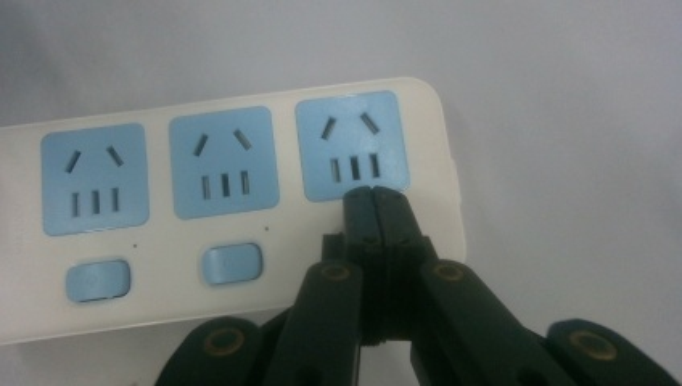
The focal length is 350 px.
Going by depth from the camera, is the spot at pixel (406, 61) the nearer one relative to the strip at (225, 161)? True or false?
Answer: False.
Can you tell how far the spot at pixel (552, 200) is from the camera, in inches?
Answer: Around 5.5 inches.
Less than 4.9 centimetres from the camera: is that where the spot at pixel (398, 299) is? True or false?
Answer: False.
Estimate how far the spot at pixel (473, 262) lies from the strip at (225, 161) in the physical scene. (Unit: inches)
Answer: Around 3.9 inches.
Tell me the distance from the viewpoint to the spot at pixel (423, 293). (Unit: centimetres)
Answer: Around 6.9 centimetres.
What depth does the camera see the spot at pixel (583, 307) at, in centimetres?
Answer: Around 13.6 centimetres.
